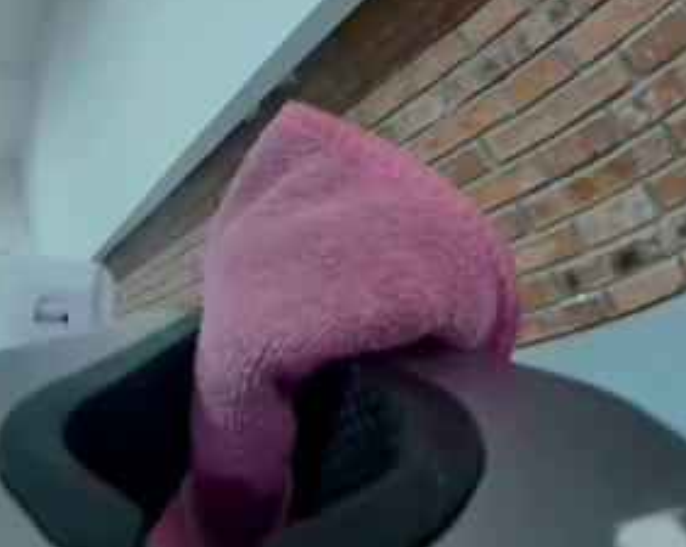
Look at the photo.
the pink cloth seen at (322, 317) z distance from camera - 0.085 m.
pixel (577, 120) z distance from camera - 0.476 m.
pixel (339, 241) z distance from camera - 0.088 m.
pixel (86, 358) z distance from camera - 0.068 m.
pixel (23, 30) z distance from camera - 1.493 m.
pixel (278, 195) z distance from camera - 0.095 m.
